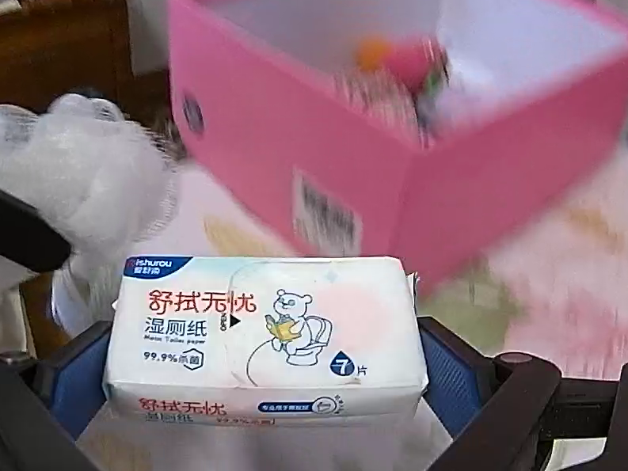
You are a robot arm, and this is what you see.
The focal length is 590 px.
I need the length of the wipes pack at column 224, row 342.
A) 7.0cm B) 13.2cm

A

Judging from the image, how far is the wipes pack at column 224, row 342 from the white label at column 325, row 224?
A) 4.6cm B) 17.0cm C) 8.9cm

B

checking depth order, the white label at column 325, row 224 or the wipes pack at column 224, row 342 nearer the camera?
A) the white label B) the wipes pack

B

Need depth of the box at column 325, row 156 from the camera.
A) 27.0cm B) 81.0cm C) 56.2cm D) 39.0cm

A

